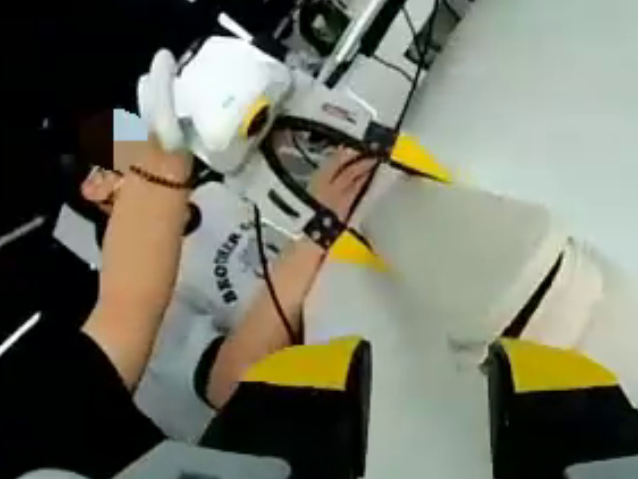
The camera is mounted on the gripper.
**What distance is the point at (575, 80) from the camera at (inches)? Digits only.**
9

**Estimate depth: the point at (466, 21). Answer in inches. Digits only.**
22

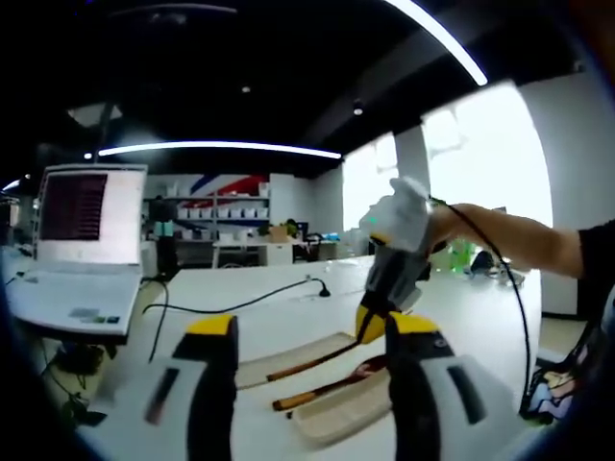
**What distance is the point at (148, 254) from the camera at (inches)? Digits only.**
107

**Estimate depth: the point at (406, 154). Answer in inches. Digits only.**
112

